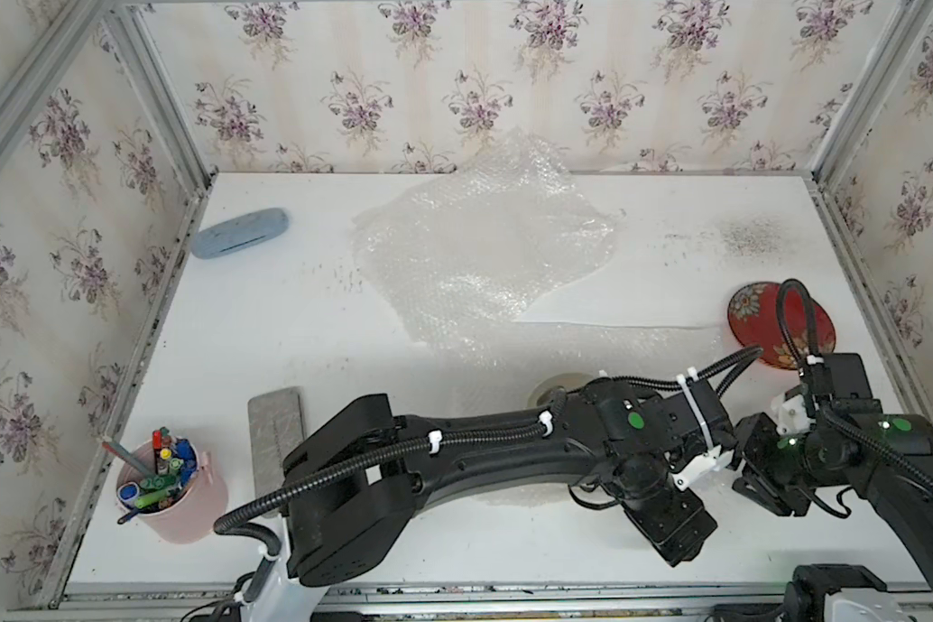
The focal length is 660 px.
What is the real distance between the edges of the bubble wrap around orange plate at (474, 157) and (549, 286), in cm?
29.0
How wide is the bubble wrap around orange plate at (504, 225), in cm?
29.4
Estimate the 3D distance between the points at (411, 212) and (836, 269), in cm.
72.5
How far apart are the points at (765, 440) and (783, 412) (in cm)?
6.4
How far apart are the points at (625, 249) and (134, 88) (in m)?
0.839
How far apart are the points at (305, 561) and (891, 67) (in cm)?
110.2
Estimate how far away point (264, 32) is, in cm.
104.0
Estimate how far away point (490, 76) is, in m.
1.117
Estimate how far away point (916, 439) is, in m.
0.573
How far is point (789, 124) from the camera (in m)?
1.196
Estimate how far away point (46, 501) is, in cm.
83.7
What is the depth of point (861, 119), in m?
1.154
